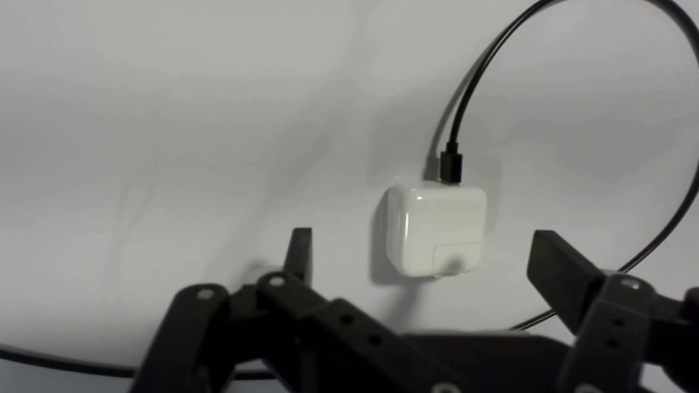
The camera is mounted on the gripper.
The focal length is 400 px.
Operator: Determine the physical width of the white adapter block.
Robot: approx. 0.050 metres
